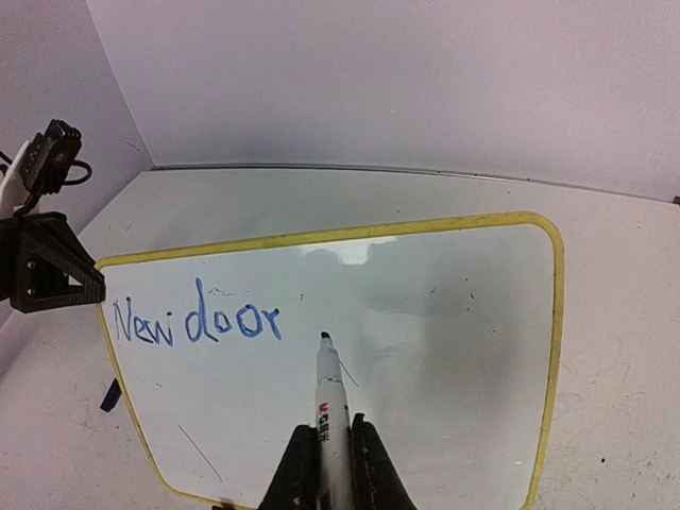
how should u move the fingers to reach the white marker at pixel column 334, row 409 (side, height, depth)
I need it in metres. Use a full sentence. Answer: The move that takes the tool tip to the white marker at pixel column 334, row 409, in its own frame, is 0.002 m to the left, 0.005 m up and 0.008 m forward.
